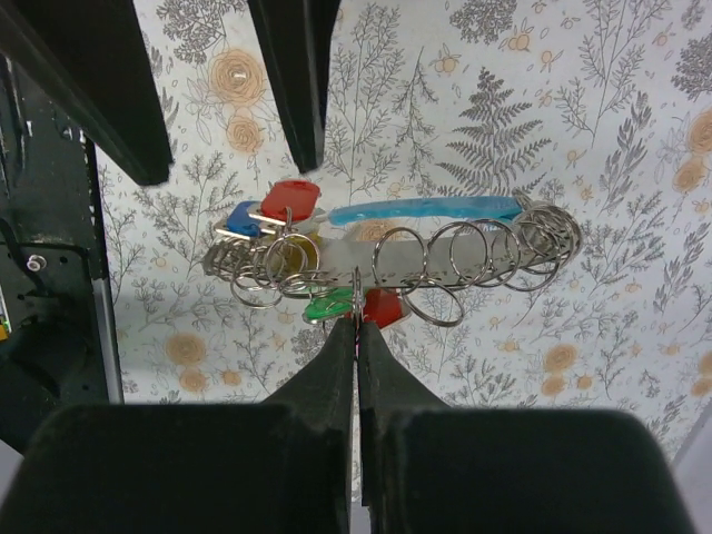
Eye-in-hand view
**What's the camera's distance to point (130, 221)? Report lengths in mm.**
Maybe 370 millimetres.

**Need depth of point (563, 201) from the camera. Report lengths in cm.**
Around 40 centimetres.

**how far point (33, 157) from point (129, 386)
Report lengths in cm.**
Roughly 24 centimetres in a straight line.

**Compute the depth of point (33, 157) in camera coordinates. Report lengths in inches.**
Somewhere near 13 inches.

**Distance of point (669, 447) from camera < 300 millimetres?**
No.

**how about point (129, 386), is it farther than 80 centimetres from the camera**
No.

